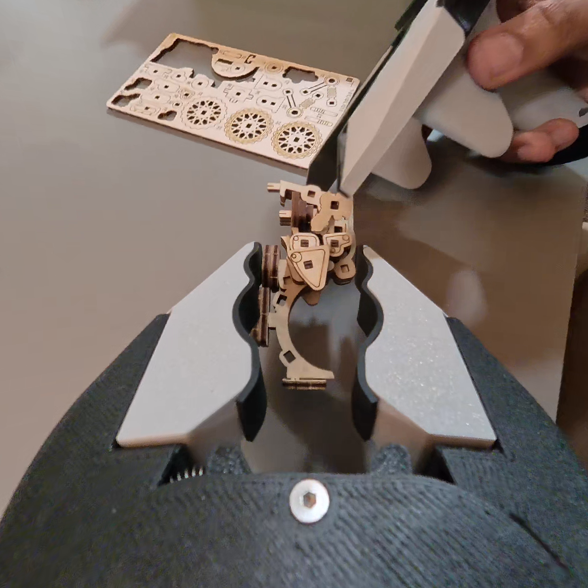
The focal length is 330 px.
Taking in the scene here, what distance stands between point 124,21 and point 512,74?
0.322 meters

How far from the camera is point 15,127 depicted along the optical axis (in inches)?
9.64

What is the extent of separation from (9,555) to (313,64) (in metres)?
0.294

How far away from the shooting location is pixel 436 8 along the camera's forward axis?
0.099 metres

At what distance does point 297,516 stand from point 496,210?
0.650 feet

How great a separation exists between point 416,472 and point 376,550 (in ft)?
0.083

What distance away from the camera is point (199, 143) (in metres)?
0.224

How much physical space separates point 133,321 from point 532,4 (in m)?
0.236

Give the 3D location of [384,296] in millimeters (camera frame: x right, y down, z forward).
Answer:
(29, 0, 100)

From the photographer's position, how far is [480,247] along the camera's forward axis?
6.97 inches

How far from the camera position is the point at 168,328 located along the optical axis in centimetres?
9.1

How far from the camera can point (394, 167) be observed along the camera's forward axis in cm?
17.3

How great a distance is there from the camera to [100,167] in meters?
0.224

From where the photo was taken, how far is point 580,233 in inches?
6.84

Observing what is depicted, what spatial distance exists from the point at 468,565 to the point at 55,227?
0.818ft

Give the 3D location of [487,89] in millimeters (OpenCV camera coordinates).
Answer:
(78, -82, 120)

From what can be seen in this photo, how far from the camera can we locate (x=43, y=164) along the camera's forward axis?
0.229 meters

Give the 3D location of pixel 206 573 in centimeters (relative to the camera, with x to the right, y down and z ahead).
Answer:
(-1.1, 3.7, 4.6)
